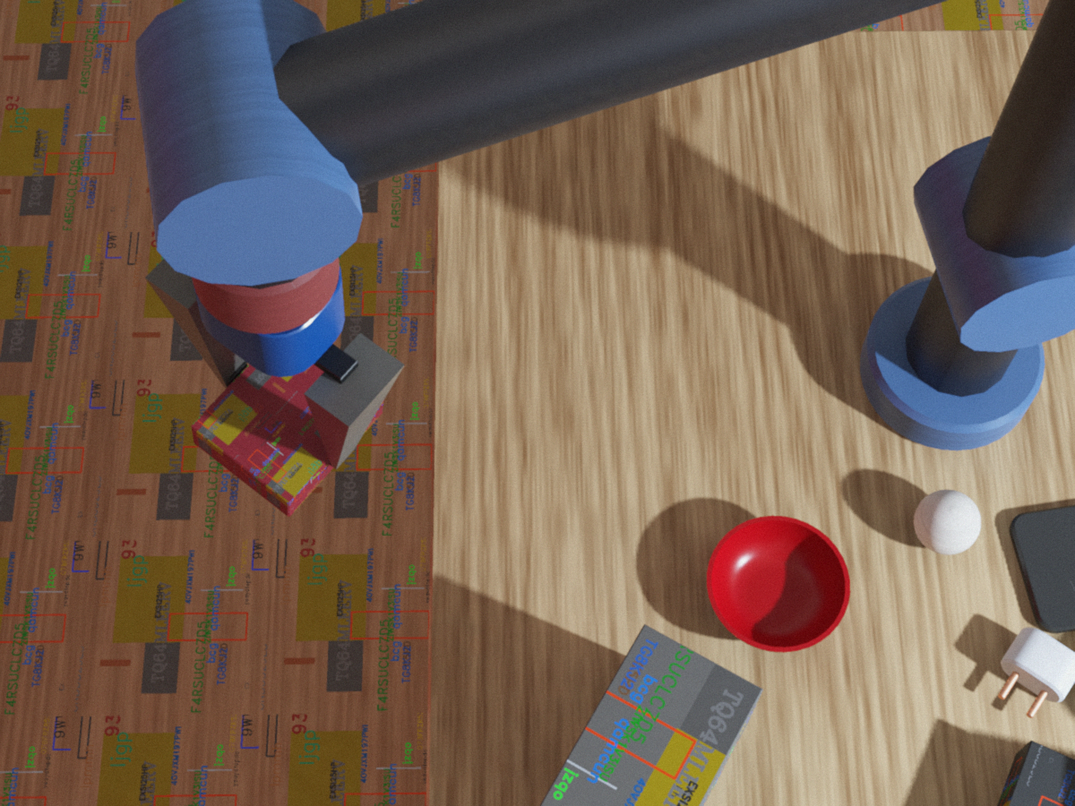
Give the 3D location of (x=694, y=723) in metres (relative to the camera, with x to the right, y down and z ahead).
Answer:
(0.086, 0.176, 0.945)

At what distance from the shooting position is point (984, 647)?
104.0 centimetres

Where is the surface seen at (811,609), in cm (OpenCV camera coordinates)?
(16.6, 12.5, 104.4)

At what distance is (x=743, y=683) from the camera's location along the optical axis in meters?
0.95

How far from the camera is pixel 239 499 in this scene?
69.06 inches

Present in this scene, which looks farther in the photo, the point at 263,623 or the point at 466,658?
the point at 263,623

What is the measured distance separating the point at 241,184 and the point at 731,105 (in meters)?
0.59

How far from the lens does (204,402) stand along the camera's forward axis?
179.9 cm

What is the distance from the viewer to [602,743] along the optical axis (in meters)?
0.94

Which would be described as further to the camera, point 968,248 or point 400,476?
point 400,476

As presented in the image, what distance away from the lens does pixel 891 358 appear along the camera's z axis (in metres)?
1.08

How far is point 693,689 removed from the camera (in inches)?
37.52

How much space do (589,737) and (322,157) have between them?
1.285ft

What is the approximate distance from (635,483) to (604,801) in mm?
228

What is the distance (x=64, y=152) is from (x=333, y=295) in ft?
3.94

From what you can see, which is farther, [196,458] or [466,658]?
[196,458]

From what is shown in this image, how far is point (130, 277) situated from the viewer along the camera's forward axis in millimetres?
1862
